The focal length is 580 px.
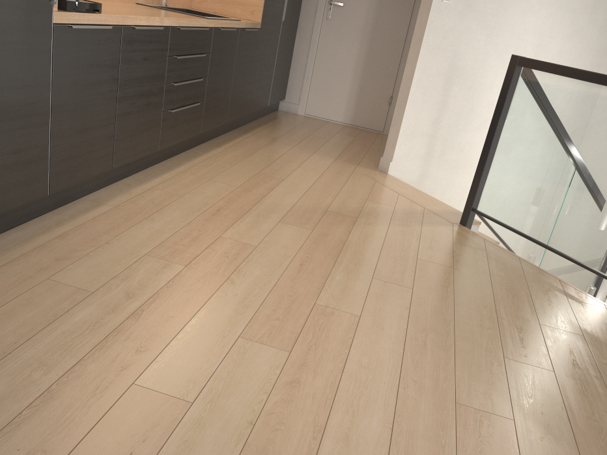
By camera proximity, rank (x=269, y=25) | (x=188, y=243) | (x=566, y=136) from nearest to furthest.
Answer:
(x=188, y=243) → (x=566, y=136) → (x=269, y=25)

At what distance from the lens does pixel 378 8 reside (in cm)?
549

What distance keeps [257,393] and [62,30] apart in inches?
62.9

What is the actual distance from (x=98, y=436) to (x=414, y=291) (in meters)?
1.50

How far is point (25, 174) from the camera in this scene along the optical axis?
7.36ft

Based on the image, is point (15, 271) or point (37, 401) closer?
point (37, 401)

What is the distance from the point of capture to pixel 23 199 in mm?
2271

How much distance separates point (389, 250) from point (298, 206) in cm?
63

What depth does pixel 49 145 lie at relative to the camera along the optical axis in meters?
2.35

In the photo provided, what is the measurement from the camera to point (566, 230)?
2.96m

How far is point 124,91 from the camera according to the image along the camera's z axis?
2817mm

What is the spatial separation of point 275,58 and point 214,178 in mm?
2188

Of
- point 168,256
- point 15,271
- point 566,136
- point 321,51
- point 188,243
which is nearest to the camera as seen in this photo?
point 15,271

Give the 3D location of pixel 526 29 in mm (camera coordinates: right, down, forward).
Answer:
(1708, -1516, 4466)

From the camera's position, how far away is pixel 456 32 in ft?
13.5

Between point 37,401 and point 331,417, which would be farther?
point 331,417

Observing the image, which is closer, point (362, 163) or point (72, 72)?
point (72, 72)

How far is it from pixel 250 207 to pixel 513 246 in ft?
6.13

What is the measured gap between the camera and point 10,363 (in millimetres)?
1570

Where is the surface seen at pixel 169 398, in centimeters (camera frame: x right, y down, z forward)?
(-37, 46, 156)

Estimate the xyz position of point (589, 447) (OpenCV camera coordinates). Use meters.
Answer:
(0.85, 0.65, 1.71)

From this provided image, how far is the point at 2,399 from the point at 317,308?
3.64 feet

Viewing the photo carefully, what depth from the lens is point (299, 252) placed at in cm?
265
